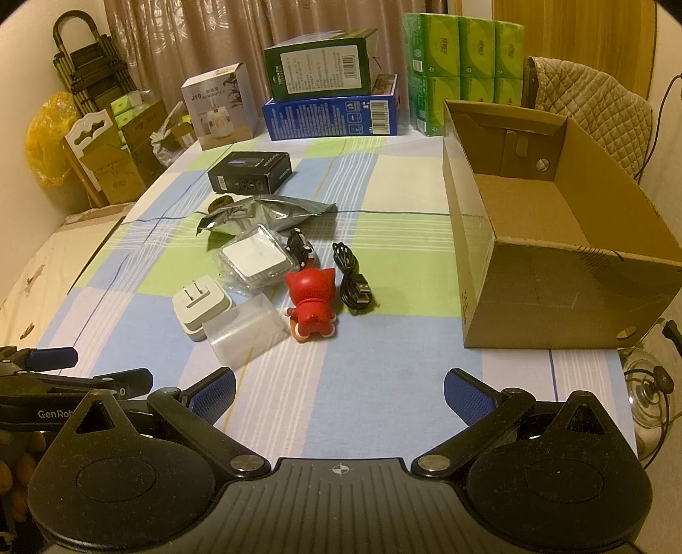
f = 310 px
1. How far is the spot at pixel (112, 183) from where the picture was taken?
A) 192.4 centimetres
B) 108.8 centimetres
C) 340.3 centimetres
B) 108.8 centimetres
2. How far is the white plug adapter at (200, 305) from where the picture was taken?
A) 49.4 centimetres
B) 32.1 centimetres
C) 20.9 centimetres
D) 13.6 centimetres
B) 32.1 centimetres
3. How far is the spot at pixel (515, 301) from where the picture was taken?
A) 22.2 centimetres
B) 47.7 centimetres
A) 22.2 centimetres
4. How far is the spot at pixel (287, 148) from where the picture was taken?
A) 108.6 centimetres
B) 60.0 centimetres
C) 33.1 centimetres
B) 60.0 centimetres
